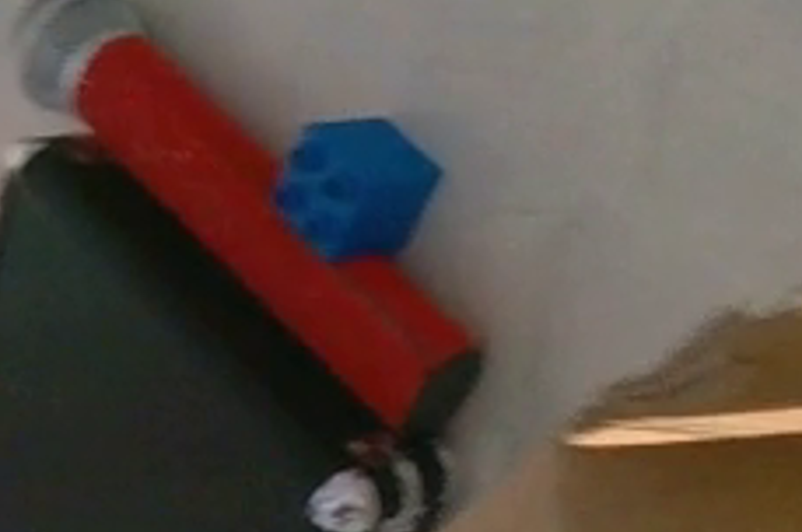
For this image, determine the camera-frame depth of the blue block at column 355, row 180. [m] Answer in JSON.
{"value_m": 0.427}
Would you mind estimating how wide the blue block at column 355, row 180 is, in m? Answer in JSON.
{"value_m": 0.047}
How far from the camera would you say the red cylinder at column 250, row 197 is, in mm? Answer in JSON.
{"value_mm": 465}
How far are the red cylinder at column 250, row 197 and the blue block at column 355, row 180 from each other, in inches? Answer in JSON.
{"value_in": 2.0}
